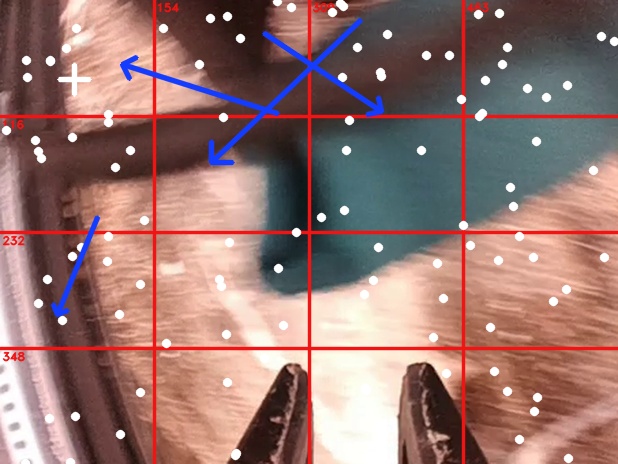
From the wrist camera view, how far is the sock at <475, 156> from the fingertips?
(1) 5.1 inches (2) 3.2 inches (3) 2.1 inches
2
